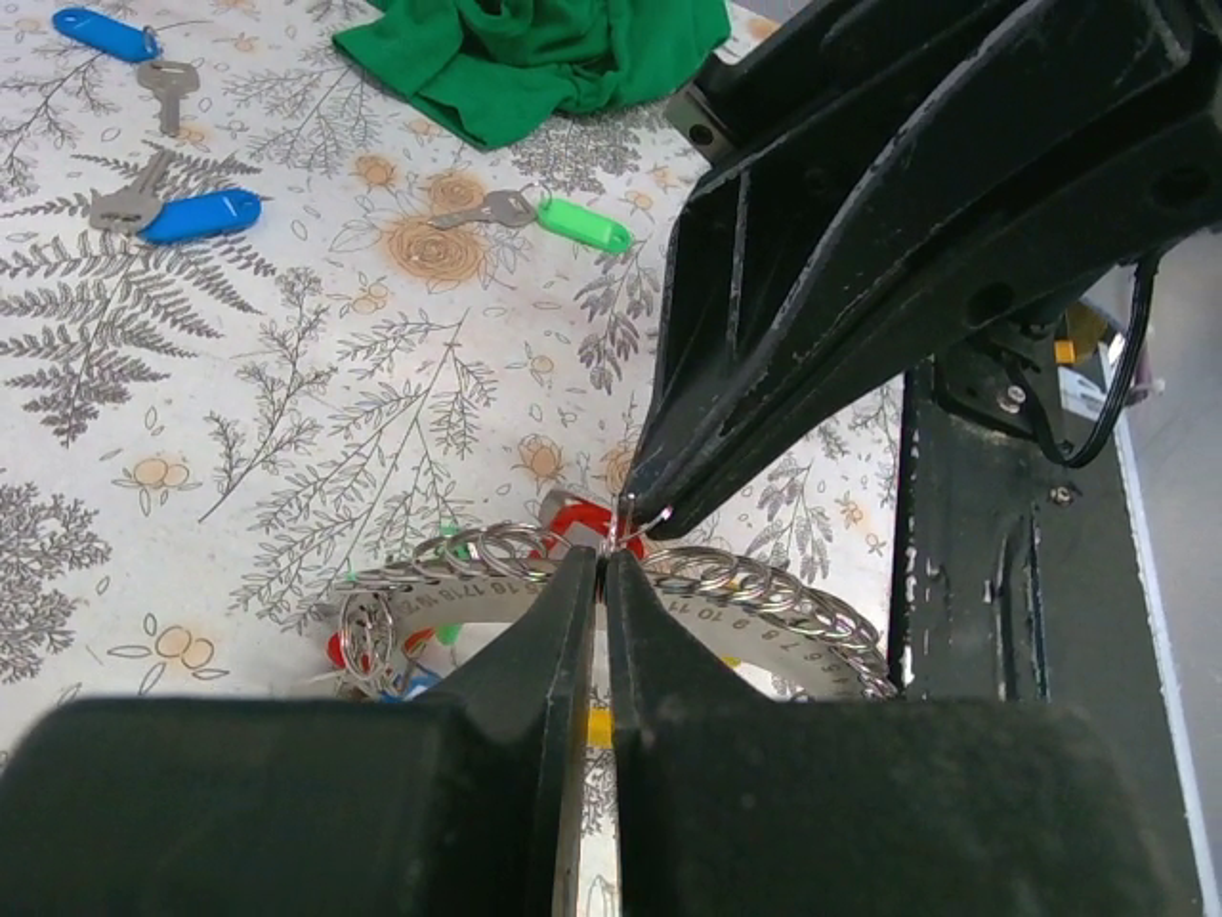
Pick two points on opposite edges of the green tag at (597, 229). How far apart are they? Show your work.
Physical size ≈ 4.8 cm
Opposite edges: (537, 208), (631, 242)
Size in pixels = √((631 − 537)² + (242 − 208)²) = 100 px
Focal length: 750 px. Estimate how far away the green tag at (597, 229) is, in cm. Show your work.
Distance from the camera = focal length × physical size ÷ size in pixels = 750 × 4.8 ÷ 100 = 36.0 cm
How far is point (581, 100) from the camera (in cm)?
40.7
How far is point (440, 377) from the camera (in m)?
0.295
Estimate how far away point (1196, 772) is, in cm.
29.2
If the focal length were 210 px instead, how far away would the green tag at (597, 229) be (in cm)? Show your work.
Distance from the camera = focal length × physical size ÷ size in pixels = 210 × 4.8 ÷ 100 = 10.1 cm
